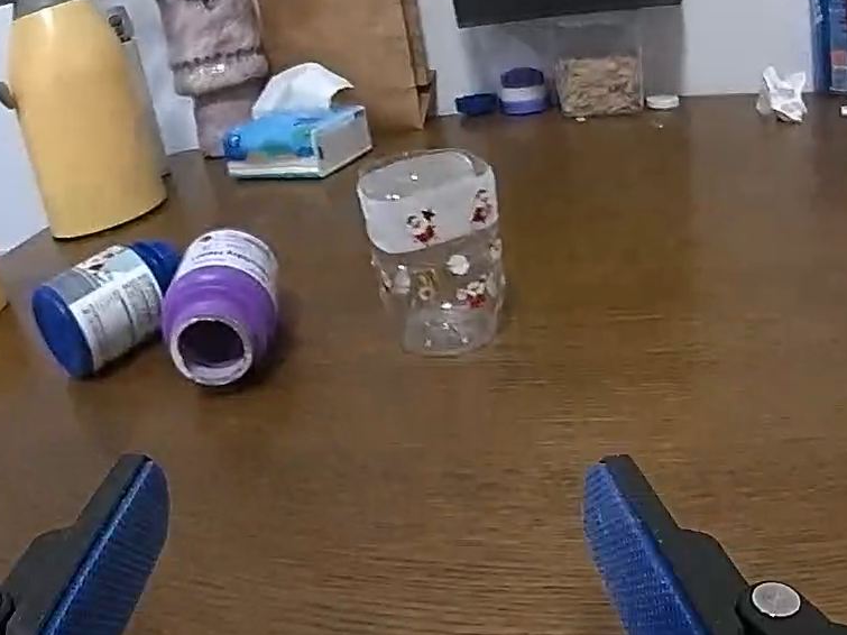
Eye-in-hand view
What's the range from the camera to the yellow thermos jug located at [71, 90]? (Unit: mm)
roughly 635mm

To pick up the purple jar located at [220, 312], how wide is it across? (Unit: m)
roughly 0.060m

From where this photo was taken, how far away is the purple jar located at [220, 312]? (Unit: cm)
roughly 33.4cm

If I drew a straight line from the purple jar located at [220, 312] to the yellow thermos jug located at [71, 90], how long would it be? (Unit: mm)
roughly 432mm

